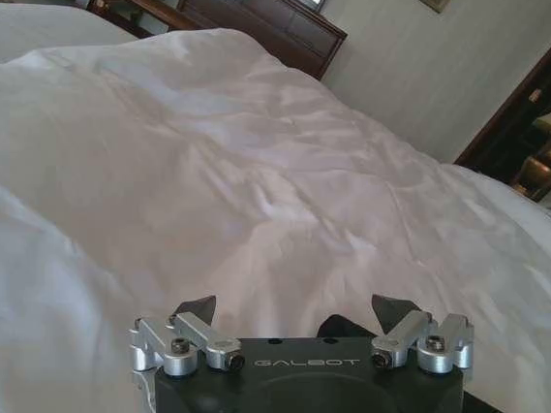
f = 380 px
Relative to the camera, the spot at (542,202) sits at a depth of 2420 mm.
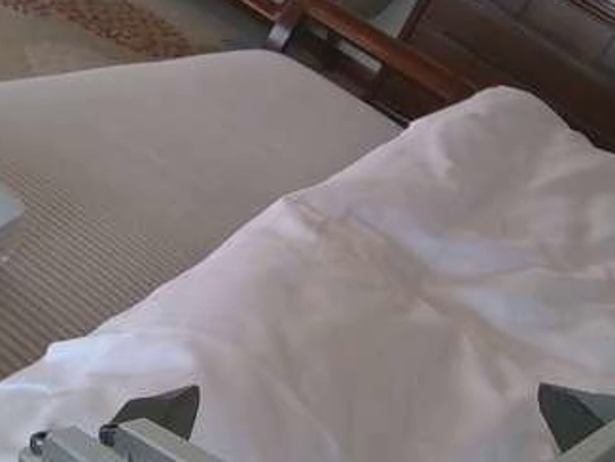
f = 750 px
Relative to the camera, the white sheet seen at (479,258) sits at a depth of 699 mm.
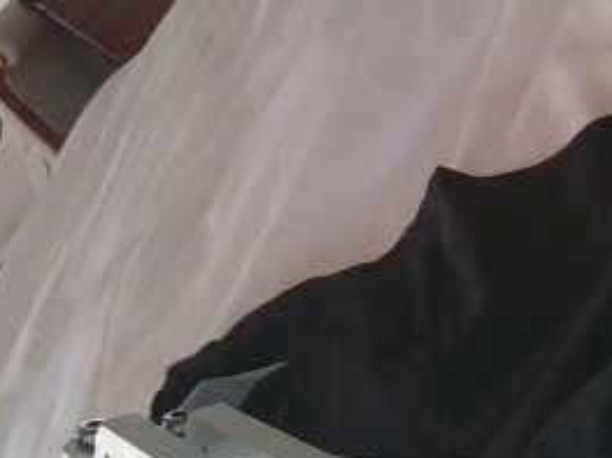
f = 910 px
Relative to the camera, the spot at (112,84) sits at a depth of 1609 mm.
